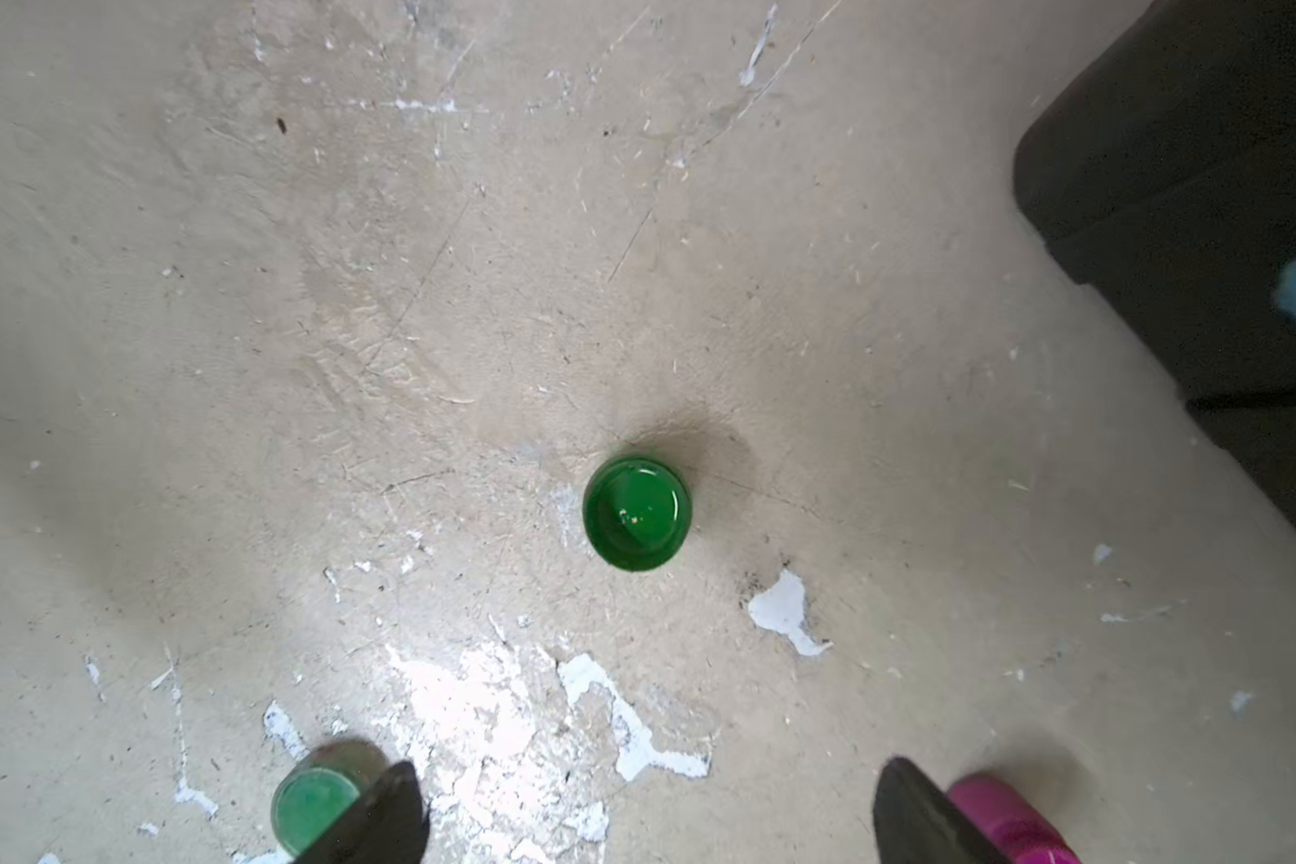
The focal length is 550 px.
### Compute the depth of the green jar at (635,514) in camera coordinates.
6.2in

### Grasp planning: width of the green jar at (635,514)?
1.2in

